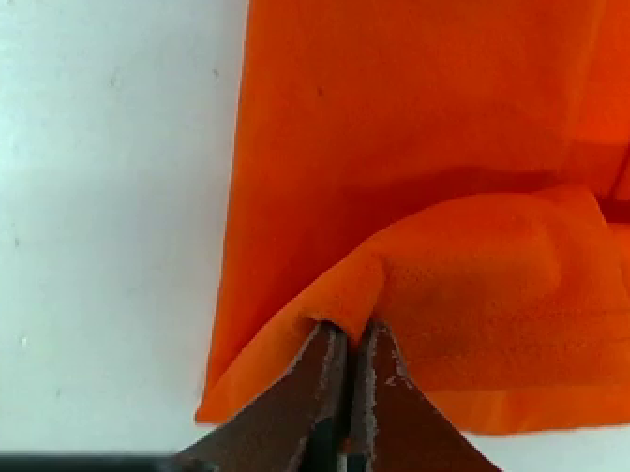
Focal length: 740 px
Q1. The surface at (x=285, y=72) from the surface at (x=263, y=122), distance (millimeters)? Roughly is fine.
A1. They're about 14mm apart.

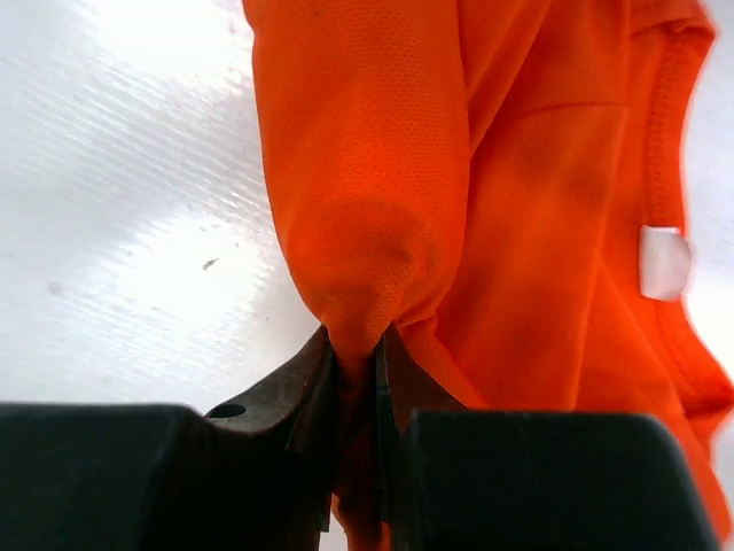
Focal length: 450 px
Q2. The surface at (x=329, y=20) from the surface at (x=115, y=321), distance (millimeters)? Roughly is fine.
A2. They're about 129mm apart.

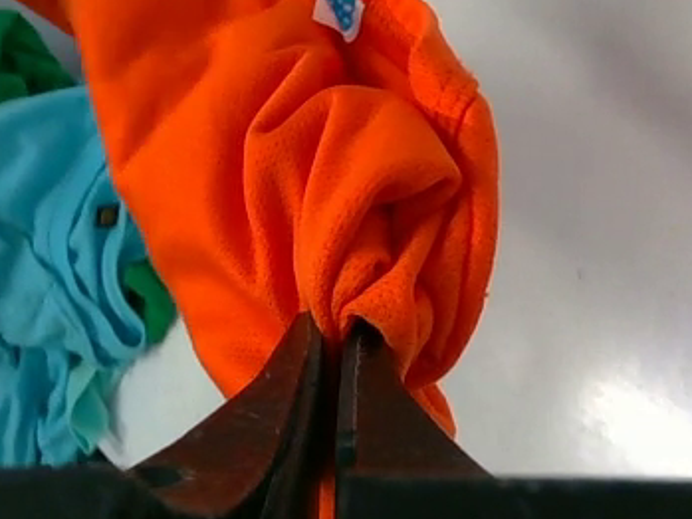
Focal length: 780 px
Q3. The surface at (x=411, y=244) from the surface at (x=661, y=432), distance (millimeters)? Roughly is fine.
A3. They're about 201mm apart.

